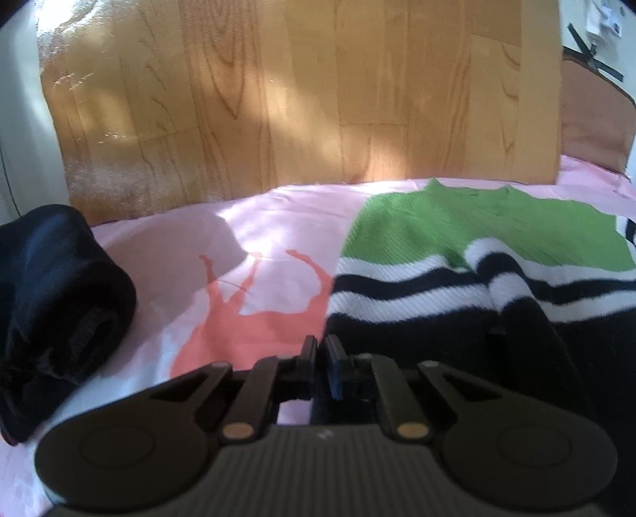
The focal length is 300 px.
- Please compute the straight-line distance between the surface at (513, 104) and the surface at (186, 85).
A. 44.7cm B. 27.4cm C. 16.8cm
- A
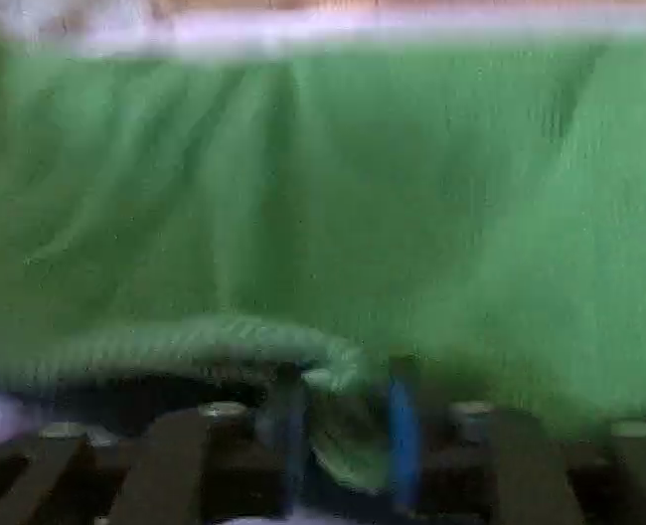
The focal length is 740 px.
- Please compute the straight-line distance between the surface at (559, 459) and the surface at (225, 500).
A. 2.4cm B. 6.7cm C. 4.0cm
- C
